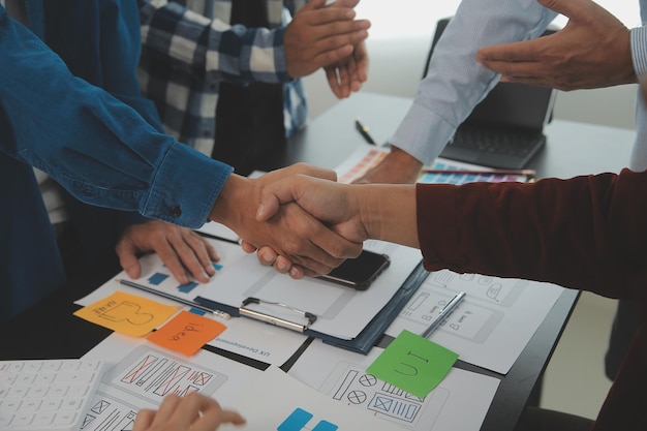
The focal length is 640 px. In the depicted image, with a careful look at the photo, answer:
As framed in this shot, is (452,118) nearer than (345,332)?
No

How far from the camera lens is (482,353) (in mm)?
905

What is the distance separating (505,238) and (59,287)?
0.75 m

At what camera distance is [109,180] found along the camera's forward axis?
1002 mm

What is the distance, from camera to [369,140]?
1.62 m

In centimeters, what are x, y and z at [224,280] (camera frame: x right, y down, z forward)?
(-17, 11, 107)

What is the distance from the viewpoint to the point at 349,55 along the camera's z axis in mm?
1483

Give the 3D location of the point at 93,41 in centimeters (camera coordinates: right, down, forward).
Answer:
(-43, -32, 118)

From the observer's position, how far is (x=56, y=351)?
93cm

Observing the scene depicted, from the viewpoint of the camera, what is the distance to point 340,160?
1.51 metres

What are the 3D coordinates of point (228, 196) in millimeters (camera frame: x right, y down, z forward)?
(-163, -32, 1104)

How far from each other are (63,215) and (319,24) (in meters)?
0.69

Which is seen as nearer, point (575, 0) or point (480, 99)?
point (575, 0)

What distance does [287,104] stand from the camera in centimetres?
177

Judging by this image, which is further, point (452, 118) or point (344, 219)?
point (452, 118)

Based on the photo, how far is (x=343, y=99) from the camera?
1740 mm

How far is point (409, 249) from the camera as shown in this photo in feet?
3.78

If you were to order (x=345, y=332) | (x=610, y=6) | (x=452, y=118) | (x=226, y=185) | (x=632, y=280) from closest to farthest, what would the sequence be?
(x=632, y=280)
(x=345, y=332)
(x=226, y=185)
(x=452, y=118)
(x=610, y=6)

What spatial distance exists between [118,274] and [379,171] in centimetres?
56

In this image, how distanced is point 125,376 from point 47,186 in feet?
1.73

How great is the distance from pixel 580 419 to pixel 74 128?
974mm

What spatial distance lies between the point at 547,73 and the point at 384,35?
56.7 inches

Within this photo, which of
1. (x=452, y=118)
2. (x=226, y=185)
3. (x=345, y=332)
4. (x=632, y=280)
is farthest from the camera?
(x=452, y=118)
